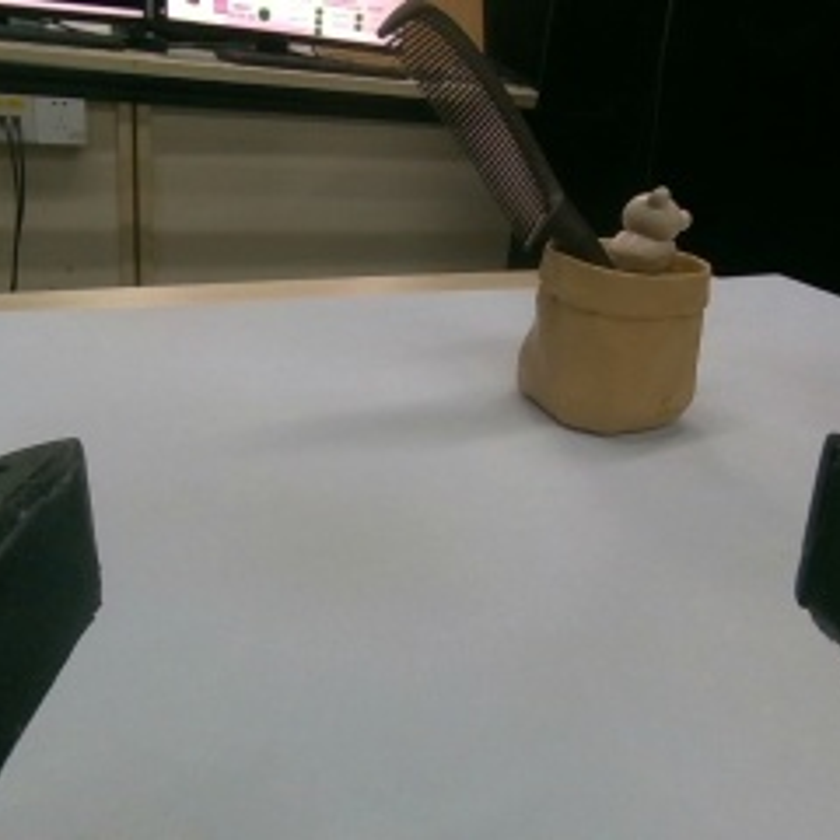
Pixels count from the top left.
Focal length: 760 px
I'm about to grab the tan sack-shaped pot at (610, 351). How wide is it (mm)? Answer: 76 mm
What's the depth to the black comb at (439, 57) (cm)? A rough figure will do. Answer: 30 cm
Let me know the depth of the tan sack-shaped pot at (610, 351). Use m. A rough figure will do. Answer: 0.34 m
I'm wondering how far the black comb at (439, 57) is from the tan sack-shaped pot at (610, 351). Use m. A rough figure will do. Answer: 0.14 m
